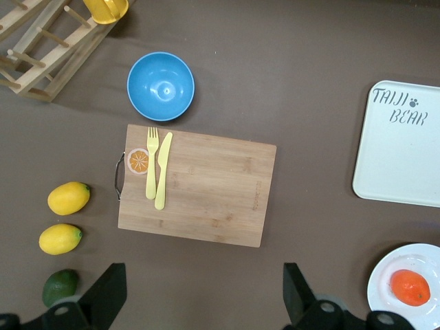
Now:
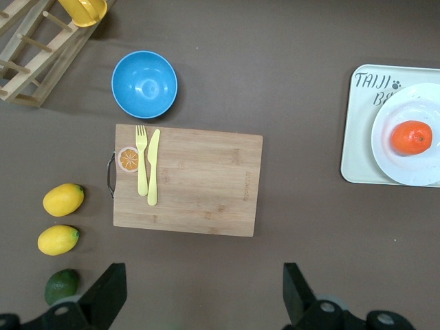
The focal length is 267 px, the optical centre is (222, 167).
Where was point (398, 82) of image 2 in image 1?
[415, 100]
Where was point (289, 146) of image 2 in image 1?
[302, 158]
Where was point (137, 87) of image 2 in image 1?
[152, 88]
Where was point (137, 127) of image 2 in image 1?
[149, 129]
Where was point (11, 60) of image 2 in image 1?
[25, 52]
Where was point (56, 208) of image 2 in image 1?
[60, 206]
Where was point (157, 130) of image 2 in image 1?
[170, 134]
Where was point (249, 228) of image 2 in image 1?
[256, 238]
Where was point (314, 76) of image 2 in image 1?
[332, 89]
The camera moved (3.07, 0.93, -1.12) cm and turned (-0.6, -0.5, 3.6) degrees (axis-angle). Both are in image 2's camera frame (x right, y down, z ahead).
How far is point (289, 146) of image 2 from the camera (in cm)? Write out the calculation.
In image 1: (302, 158)
Lens distortion: small
With the camera's turn undone = (302, 158) rotated by (0.6, 0.5, -3.6) degrees = (304, 150)
Shift in x = 304 - 289 = 15 px
Pixels from centre = 304 - 222 = 82 px
Depth = (focal length * move right - pixels from centre * move ahead) / shift = (267 * 3.07 - 82 * (-1.12)) / 15 = (819.69 - (-91.84)) / 15 = 911.53 / 15 = 60.8 cm
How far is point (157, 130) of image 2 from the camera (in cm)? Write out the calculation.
In image 1: (170, 134)
Lens distortion: small
With the camera's turn undone = (170, 134) rotated by (0.6, 0.5, -3.6) degrees = (170, 134)
Shift in x = 170 - 157 = 13 px
Pixels from centre = 170 - 222 = -52 px
Depth = (focal length * move right - pixels from centre * move ahead) / shift = (267 * 3.07 - (-52) * (-1.12)) / 13 = (819.69 - 58.24) / 13 = 761.45 / 13 = 58.6 cm
